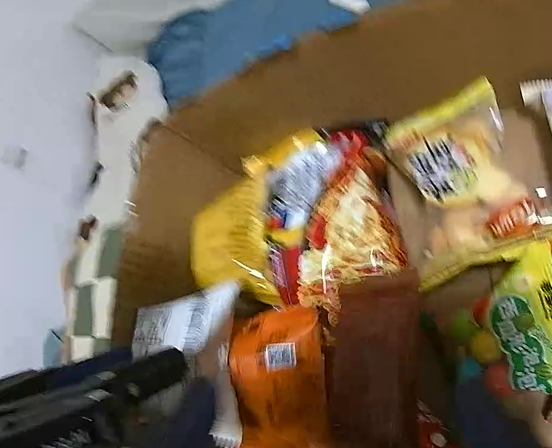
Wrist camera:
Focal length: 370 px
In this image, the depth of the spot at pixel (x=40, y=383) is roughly 15.4 centimeters.
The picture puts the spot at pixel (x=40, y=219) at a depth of 102.0 centimeters.
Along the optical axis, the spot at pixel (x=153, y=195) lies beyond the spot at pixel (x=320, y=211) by 4.1 centimeters.
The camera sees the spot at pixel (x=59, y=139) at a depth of 115.9 centimeters.
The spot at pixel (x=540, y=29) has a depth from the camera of 14.3 centimeters.
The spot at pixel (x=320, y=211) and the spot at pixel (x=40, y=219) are 112.4 centimeters apart.
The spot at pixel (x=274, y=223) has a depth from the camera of 22.8 centimeters.
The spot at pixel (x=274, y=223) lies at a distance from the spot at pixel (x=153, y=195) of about 9.6 centimeters.
